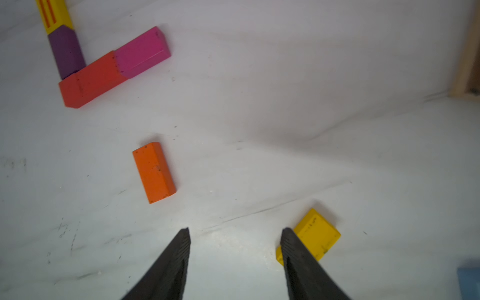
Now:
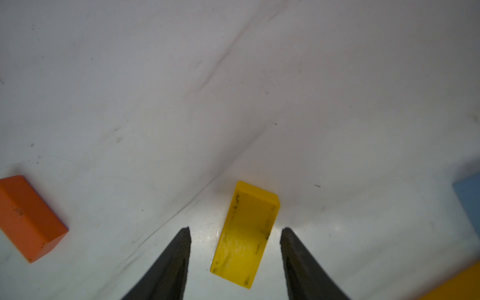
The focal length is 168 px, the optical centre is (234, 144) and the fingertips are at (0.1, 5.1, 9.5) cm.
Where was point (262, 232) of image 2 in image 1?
[323, 247]
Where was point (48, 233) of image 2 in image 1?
[170, 189]
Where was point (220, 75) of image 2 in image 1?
[324, 138]
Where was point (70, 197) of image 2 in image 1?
[187, 170]
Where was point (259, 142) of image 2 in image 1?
[335, 189]
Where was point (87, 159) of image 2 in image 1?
[210, 152]
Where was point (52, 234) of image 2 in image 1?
[171, 191]
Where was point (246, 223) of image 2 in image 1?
[314, 237]
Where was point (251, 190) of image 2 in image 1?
[321, 218]
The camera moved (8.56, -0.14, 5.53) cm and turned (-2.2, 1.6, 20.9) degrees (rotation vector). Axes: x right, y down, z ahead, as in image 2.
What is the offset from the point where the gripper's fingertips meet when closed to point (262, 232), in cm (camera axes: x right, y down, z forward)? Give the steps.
Match in image 1: (323, 247)
Lens distortion: small
Corrected for the turn = (323, 247) rotated by (2.2, -1.6, -20.9) degrees = (344, 201)
Parallax in x = 344 − 262 = 82 px
Pixels from centre = 344 − 234 = 110 px
Depth = (focal length × move right − pixels from centre × move ahead) / parallax = (168 × 8.56 − 110 × 5.53) / 82 = (1438.08 − 608.3) / 82 = 829.78 / 82 = 10.1 cm
Right of the camera ≈ 1.7 cm
Down from the camera ≈ 4.9 cm
Offset = (right, down, depth) − fingertips = (1.7, 4.9, 10.1) − (0.1, 5.1, 9.5) = (1.6, -0.2, 0.6) cm
Would the fingertips close on that exact spot? maybe
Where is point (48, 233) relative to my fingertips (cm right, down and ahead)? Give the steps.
Match in image 1: (170, 189)
Lens distortion: small
Corrected for the turn = (170, 189) rotated by (2.2, -1.6, -20.9) degrees = (185, 203)
Parallax in x = 185 − 48 = 137 px
Pixels from centre = 185 − 234 = -49 px
Depth = (focal length × move right − pixels from centre × move ahead) / parallax = (168 × 8.56 − (-49) × 5.53) / 137 = (1438.08 − (-270.97)) / 137 = 1709.05 / 137 = 12.5 cm
Right of the camera ≈ -13.9 cm
Down from the camera ≈ 6.2 cm
Offset = (right, down, depth) − fingertips = (-13.9, 6.2, 12.5) − (0.1, 5.1, 9.5) = (-14.0, 1.1, 3.0) cm
Would the fingertips close on that exact spot? no
